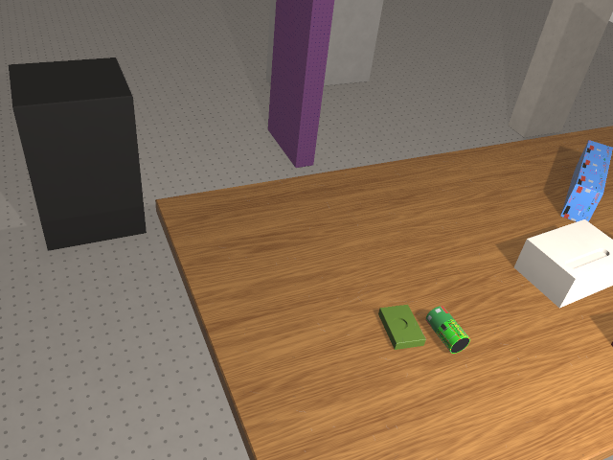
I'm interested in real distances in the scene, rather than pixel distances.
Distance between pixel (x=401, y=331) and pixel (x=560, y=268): 27.5 cm
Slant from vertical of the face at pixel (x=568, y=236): 90°
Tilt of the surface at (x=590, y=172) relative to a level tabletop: 0°
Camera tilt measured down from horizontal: 39°
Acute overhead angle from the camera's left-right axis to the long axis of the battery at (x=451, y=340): 66°
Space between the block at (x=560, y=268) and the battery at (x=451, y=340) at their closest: 19.0 cm
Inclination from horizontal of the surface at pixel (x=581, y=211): 90°
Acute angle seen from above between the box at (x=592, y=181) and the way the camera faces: 24°
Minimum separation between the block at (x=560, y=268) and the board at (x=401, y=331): 23.0 cm
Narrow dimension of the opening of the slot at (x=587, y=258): 1.8 cm
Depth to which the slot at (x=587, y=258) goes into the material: 0.7 cm
